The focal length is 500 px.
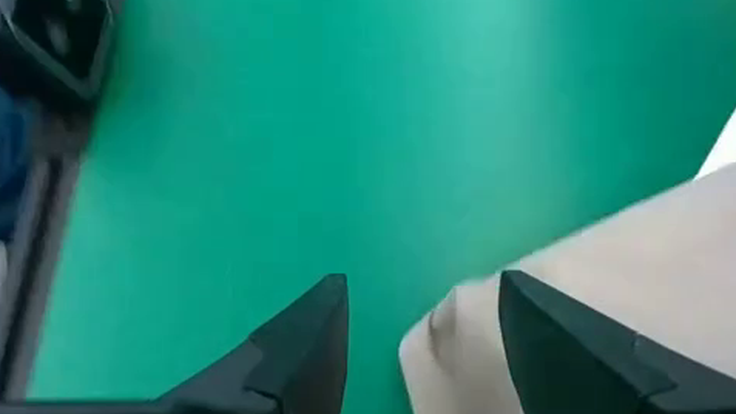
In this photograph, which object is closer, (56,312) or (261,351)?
(261,351)

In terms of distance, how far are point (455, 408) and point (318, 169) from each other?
9.8cm

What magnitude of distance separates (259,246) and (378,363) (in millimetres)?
60

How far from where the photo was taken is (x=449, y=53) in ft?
0.681

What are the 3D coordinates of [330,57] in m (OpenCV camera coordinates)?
(-0.015, -0.062, 0.208)

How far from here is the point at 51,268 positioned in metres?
0.183

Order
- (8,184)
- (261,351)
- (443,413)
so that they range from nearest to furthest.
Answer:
(261,351)
(443,413)
(8,184)

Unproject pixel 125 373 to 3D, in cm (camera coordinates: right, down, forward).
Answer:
(-8.3, 5.7, 16.9)

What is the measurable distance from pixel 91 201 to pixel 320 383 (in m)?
0.151

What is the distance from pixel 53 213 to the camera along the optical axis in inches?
7.47

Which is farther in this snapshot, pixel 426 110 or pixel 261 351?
pixel 426 110

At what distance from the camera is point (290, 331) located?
0.248 feet

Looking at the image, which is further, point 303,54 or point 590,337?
point 303,54

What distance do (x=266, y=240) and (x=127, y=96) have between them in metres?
0.088

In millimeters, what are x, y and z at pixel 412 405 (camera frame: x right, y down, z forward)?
(14, 62, 155)

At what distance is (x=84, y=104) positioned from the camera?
19.3cm

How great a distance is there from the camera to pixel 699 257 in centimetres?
15.3

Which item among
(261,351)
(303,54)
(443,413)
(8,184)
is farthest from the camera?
(8,184)

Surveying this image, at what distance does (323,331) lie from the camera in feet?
0.263

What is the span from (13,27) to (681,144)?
23.4 cm

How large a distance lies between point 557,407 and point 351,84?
155mm

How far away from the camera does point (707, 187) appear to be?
0.161 meters

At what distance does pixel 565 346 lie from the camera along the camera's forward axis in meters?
0.074
